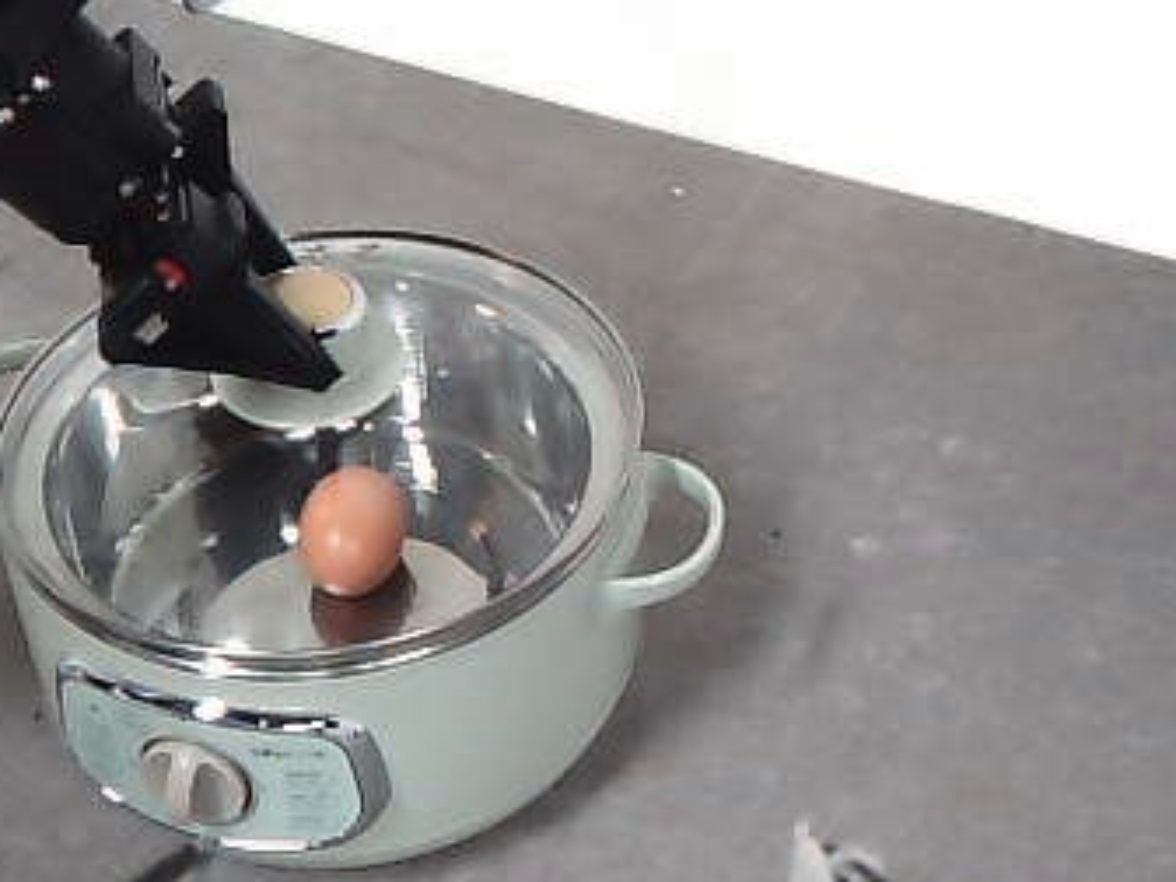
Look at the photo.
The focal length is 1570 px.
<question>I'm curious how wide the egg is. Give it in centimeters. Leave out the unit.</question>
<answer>4.3</answer>
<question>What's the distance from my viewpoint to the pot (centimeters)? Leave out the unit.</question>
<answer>54.1</answer>
